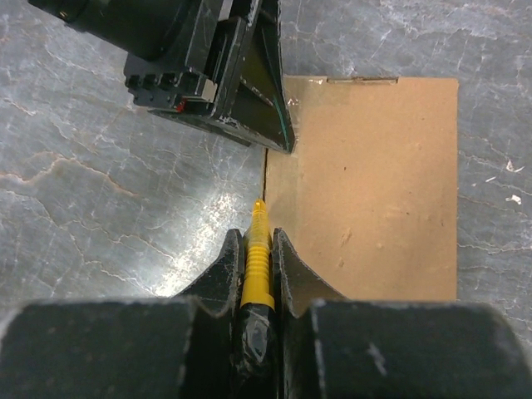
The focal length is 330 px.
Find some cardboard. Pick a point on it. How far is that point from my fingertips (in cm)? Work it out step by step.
Where the fingertips would meet: pixel (259, 239), depth ≈ 14.9 cm
Cardboard: pixel (362, 197), depth ≈ 22.1 cm
Forward = object depth - fingertip depth = 22.1 - 14.9 = 7.2 cm
Right of the fingertips ≈ 6.9 cm
Down from the fingertips ≈ -2.0 cm
Distance = √(forward² + right² + down²) = √(7.2² + 6.9² + (-2.0)²) = 10.2 cm
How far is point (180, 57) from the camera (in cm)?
14.9
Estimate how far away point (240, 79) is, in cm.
16.6
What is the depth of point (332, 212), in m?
0.22
